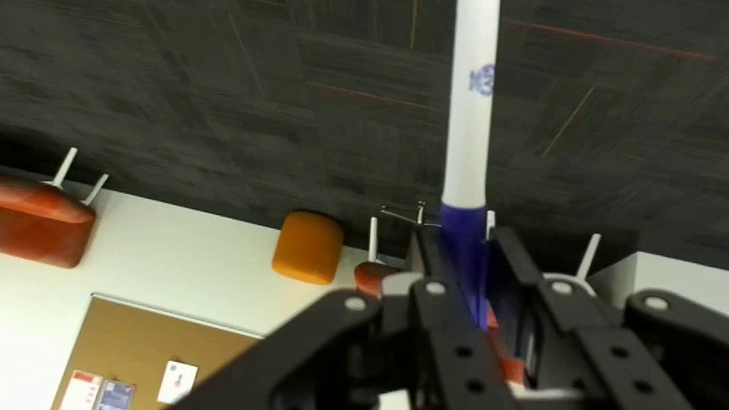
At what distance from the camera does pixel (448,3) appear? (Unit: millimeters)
1790 mm, roughly.
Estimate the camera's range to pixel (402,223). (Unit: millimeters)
About 4687 mm from the camera.
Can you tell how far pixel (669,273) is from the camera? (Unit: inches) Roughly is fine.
145 in or so.
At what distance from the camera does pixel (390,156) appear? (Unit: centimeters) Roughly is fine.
Approximately 327 cm.
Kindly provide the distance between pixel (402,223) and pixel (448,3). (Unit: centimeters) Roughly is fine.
It's about 300 cm.
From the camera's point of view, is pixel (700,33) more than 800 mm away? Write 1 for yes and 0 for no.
1
